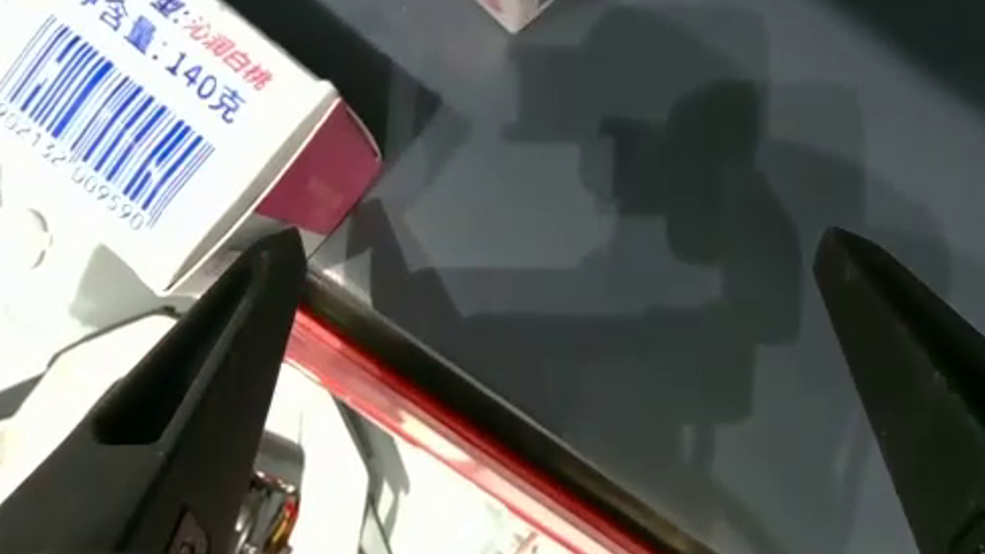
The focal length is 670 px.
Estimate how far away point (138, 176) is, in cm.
10.5
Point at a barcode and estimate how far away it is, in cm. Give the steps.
Position in the image: (106, 120)
Edges: (69, 159), (134, 81)
Apparent span = sqrt((134 - 69)^2 + (159 - 81)^2) = 102 px
Physical span ≈ 1.6 cm
Depth = focal length * physical span / apparent span = 670 * 1.6 / 102 = 10.5 cm
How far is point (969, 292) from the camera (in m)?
0.170
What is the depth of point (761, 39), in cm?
17.1
